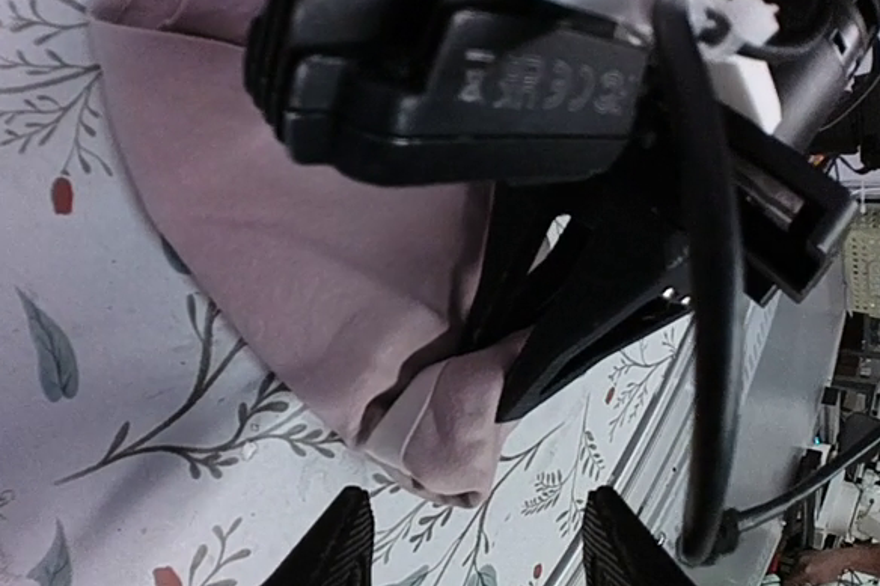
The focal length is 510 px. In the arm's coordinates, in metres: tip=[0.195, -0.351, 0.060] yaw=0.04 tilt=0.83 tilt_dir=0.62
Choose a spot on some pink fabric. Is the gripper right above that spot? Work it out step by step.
Pink fabric: at (347, 279)
Spot straight below the gripper: (376, 451)
Error right in the picture: about 0.000 m
Error up in the picture: about 0.044 m
Picture right, in the arm's axes = (cos(yaw), sin(yaw)) = (cos(0.04), sin(0.04)) = (0.999, 0.040)
Picture up, in the arm's axes = (-sin(yaw), cos(yaw)) = (-0.040, 0.999)
Move = error right * picture right + error up * picture up = 0.000 * (0.999, 0.040) + 0.044 * (-0.040, 0.999) = (-0.002, 0.044) m
Goal = tip + move = (0.195, -0.351) + (-0.002, 0.044) = (0.193, -0.307) m
Length of the move = sqrt((-0.002)^2 + 0.044^2) = 0.044 m
Lined up (within 0.02 m)? 0.044 >= 0.02, so no
